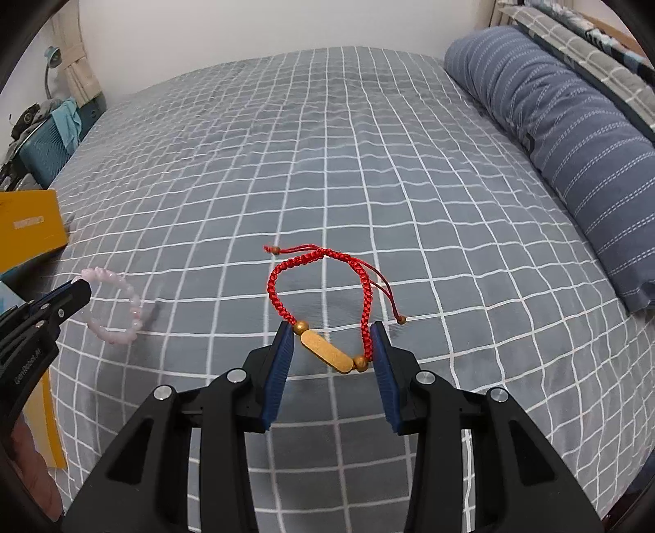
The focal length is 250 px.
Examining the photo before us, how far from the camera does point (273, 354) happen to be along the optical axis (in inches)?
3.41

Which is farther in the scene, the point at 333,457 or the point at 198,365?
the point at 198,365

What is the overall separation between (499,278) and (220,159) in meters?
0.43

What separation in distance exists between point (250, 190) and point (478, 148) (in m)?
0.41

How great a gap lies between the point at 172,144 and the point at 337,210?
0.44m

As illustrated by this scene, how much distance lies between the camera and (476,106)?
1.726 ft

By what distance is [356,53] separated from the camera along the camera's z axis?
623mm

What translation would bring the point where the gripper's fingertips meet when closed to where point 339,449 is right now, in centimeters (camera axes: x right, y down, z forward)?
(0.3, 9.4, 1.7)

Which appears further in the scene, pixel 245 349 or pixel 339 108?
pixel 339 108

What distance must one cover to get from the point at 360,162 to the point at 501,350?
0.30m

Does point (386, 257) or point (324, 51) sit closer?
point (386, 257)

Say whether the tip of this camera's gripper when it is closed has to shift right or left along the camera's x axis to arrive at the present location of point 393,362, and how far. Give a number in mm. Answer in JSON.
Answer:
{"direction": "right", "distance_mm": 20}

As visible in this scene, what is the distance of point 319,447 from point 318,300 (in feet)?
0.40

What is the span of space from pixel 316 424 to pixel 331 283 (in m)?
0.12

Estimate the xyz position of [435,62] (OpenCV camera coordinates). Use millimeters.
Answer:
(368, -745, 636)

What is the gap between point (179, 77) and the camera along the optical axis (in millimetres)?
636

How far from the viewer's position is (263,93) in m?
0.54

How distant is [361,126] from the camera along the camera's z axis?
0.42 m

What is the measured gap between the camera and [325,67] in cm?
58.1

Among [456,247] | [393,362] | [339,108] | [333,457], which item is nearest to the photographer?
[393,362]

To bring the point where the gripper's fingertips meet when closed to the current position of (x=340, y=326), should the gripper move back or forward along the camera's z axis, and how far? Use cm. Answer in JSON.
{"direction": "forward", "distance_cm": 7.1}

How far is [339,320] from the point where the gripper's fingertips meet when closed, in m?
0.07

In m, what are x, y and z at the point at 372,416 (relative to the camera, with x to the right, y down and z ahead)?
(0.028, 0.109, 0.159)

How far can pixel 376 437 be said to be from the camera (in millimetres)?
150

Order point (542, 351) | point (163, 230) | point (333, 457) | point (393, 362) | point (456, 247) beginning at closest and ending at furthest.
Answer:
point (393, 362), point (333, 457), point (542, 351), point (456, 247), point (163, 230)

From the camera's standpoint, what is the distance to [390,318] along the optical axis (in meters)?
0.20

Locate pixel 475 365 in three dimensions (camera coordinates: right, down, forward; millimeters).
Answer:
(119, 83, 178)
